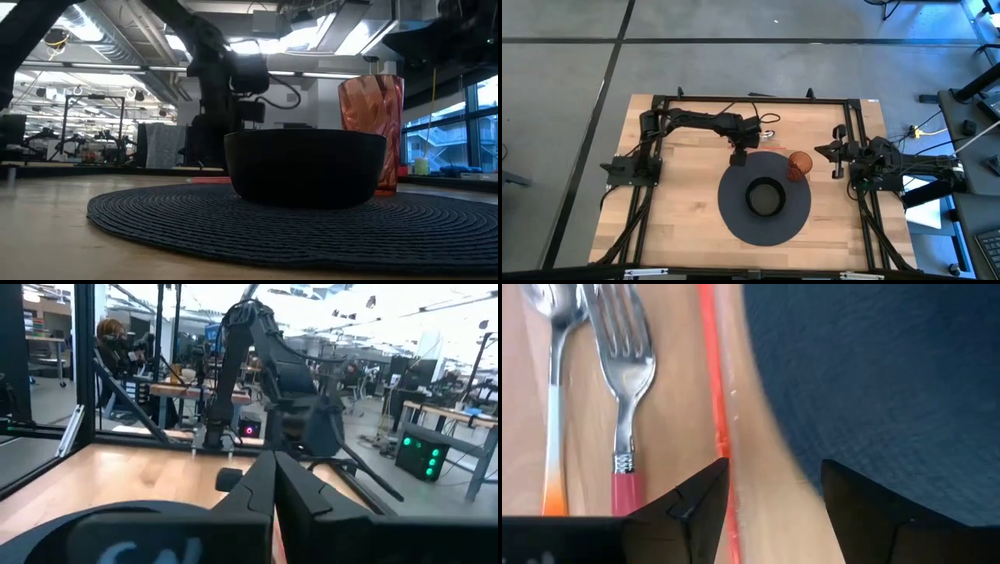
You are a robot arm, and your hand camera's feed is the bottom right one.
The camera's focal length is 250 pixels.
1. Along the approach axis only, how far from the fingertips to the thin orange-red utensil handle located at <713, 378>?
1.2in
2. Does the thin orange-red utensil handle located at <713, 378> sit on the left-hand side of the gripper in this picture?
yes
